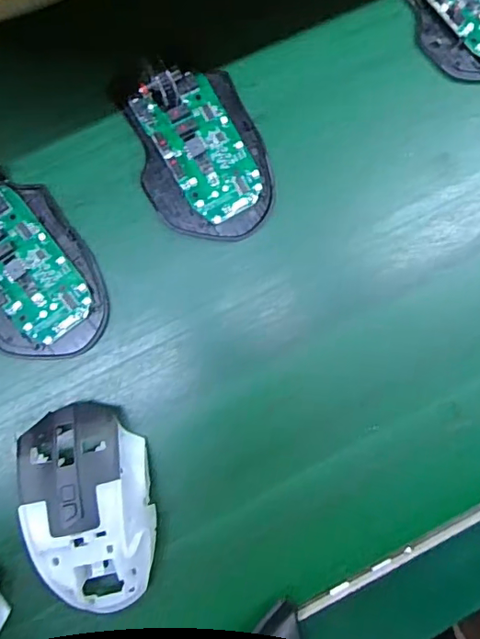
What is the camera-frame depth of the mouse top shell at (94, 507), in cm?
28.6
